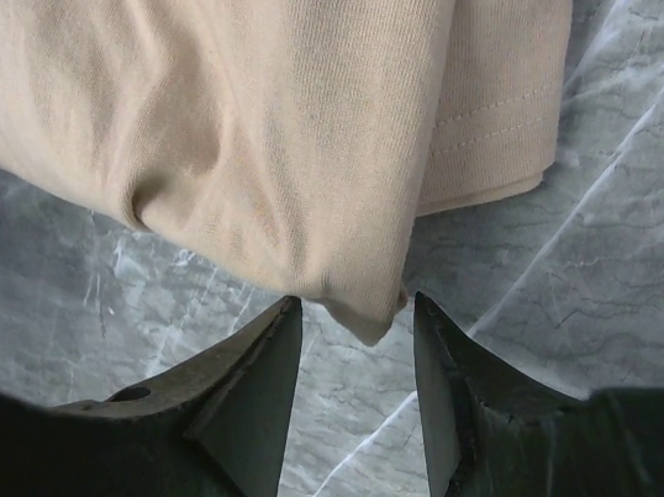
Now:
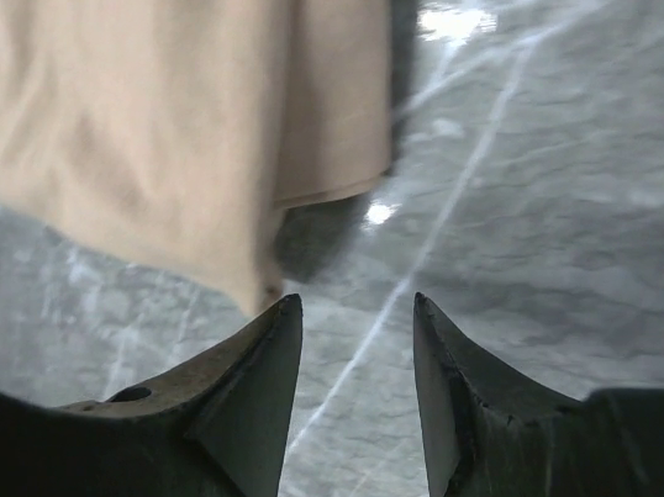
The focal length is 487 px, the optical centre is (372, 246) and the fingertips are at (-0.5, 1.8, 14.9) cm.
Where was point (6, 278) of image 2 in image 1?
[48, 261]
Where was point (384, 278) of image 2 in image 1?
[463, 309]
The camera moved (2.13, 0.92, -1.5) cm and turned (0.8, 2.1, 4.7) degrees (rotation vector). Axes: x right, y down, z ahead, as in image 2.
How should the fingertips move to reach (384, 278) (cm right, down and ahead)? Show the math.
In image 1: (463, 309)
Lens distortion: small
Corrected for the turn = (463, 309) rotated by (-0.8, -2.1, -4.7) degrees = (450, 309)
Disparity in x = 450 - 384 = 66 px
Pixels from centre = 450 - 372 = 78 px
Depth = (focal length · move right - pixels from centre · move ahead) / disparity = (487 · 2.13 - 78 · (-1.5)) / 66 = (1037.31 - (-117)) / 66 = 1154.31 / 66 = 17.5 cm
Right of the camera = (x - centre x) · depth / focal length = (384 - 372) · 17.5 / 487 = 0.4 cm
Down from the camera = (y - centre y) · depth / focal length = (278 - 246) · 17.5 / 487 = 1.1 cm
From the fingertips = (right, down, depth) - fingertips = (0.4, 1.1, 17.5) - (-0.5, 1.8, 14.9) = (0.9, -0.7, 2.6) cm
Is that point where the fingertips would close? no
